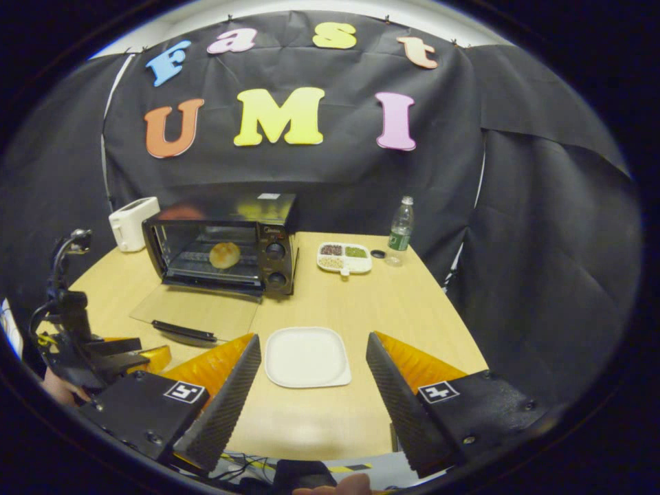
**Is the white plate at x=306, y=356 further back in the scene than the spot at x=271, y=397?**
Yes.

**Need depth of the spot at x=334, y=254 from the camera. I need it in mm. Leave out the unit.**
633

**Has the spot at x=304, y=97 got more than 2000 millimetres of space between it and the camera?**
No.

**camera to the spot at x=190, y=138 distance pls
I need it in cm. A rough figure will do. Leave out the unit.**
67

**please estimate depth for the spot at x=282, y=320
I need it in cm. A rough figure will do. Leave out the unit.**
41

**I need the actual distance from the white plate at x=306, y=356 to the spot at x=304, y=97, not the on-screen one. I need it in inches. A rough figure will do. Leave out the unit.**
38

